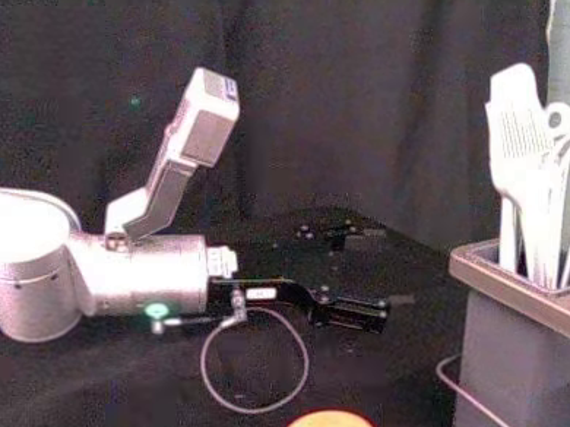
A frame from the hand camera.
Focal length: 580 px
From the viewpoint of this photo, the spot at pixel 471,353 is 33.6 cm away.
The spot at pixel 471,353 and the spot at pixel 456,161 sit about 66.3 cm from each other.
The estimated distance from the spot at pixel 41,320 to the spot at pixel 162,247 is 9.5 cm.
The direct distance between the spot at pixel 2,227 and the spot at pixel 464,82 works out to 73.5 cm.
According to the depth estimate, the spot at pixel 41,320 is 38.7 cm from the camera.
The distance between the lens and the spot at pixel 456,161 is 95.4 cm.
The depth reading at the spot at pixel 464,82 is 90.4 cm.
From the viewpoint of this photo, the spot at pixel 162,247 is 40.2 cm away.
